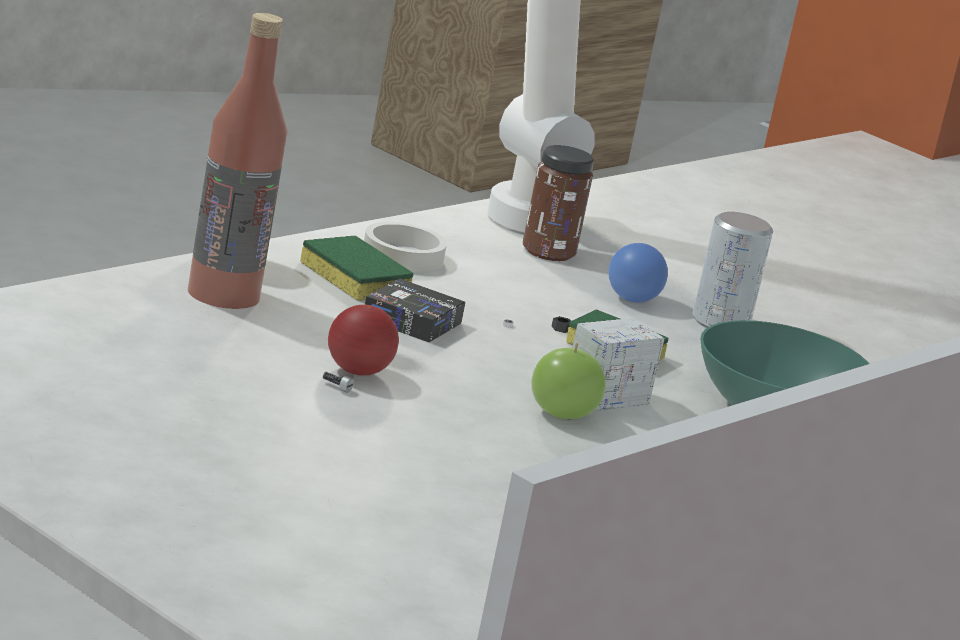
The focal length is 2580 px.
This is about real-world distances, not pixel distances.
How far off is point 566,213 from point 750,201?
446 mm

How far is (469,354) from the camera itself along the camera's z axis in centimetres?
265.4

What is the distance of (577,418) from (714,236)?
0.38 metres

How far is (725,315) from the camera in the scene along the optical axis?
283.6cm

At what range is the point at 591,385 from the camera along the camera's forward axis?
2.51 m

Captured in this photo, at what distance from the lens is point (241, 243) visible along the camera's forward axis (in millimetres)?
2623

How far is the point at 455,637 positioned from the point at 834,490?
0.33 metres

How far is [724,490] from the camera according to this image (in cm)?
192.7

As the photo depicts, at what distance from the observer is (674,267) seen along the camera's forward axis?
9.898ft

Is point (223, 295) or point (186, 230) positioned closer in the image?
point (223, 295)

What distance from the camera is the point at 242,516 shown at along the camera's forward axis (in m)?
2.22

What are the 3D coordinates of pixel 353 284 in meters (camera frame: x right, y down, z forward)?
(-0.134, -0.038, 2.735)

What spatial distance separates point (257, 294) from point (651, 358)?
16.32 inches

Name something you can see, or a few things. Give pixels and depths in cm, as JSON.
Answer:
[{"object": "jar", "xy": [558, 203], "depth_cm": 292.9}, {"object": "ball", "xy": [638, 272], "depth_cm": 284.4}]

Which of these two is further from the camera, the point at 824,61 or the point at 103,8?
the point at 103,8

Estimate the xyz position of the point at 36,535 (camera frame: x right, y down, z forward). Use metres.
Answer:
(-0.367, 0.178, 2.134)

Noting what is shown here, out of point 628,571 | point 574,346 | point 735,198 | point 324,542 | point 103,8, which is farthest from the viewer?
point 103,8

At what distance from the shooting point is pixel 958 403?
2160mm
